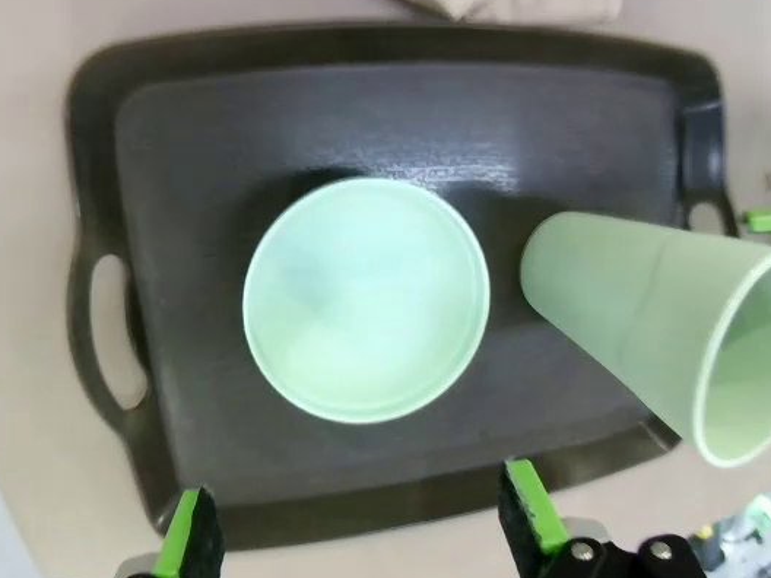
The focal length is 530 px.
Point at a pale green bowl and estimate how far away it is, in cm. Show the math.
Position in the image: (367, 292)
Endpoints: (366, 178), (366, 422)
Apparent size = 422 − 178 = 244 px
Physical size ≈ 12.6 cm
Distance = focal length × physical size ÷ apparent size = 530 × 12.6 ÷ 244 = 27.4 cm
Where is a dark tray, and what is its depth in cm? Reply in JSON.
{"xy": [202, 132], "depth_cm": 26.4}
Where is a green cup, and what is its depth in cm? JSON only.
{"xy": [688, 314], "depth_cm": 17.6}
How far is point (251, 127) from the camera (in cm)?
26.8
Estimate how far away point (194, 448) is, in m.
0.312
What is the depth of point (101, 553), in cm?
32.8
